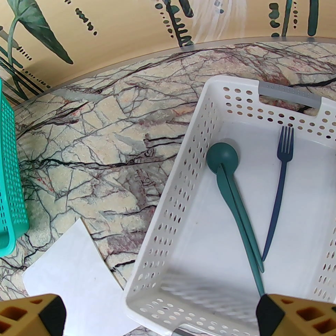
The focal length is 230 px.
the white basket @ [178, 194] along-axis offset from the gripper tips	16.6 cm
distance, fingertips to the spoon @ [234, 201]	21.5 cm
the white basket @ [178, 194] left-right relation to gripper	right
